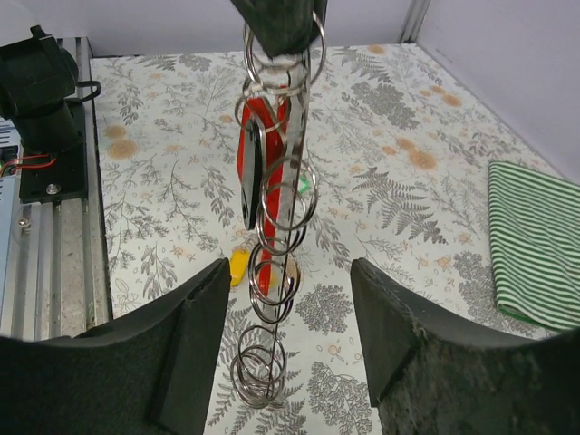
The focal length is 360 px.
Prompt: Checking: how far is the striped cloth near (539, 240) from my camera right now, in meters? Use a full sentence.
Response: The striped cloth near (539, 240) is at a depth of 0.484 m.

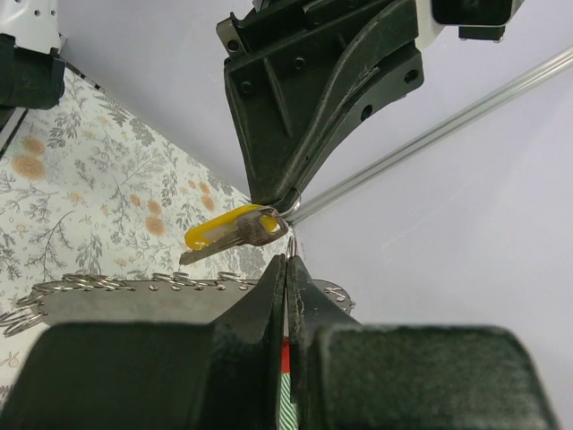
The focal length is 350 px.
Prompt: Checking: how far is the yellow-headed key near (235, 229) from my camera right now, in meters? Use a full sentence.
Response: The yellow-headed key near (235, 229) is at a depth of 0.155 m.

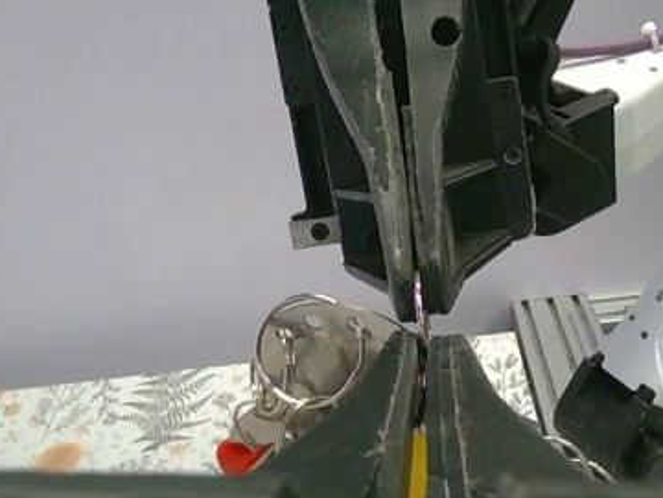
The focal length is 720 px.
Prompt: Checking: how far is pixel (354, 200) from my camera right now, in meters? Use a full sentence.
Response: Pixel (354, 200) is at a depth of 0.216 m.

